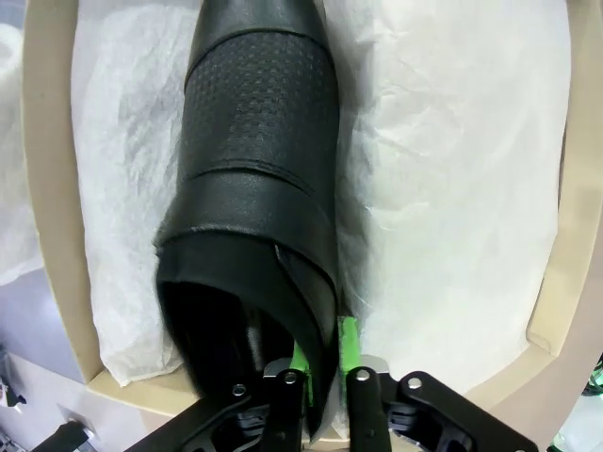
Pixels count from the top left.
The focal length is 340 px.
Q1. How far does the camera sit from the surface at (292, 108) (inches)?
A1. Roughly 4.4 in

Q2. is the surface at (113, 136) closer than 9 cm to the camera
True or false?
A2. False

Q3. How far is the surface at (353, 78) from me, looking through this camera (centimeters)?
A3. Roughly 13.3 cm

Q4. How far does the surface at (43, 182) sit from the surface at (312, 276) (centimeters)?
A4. Roughly 19.7 cm

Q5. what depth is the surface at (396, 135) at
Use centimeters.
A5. Roughly 13.2 cm

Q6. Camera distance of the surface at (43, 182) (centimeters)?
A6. Roughly 18.1 cm

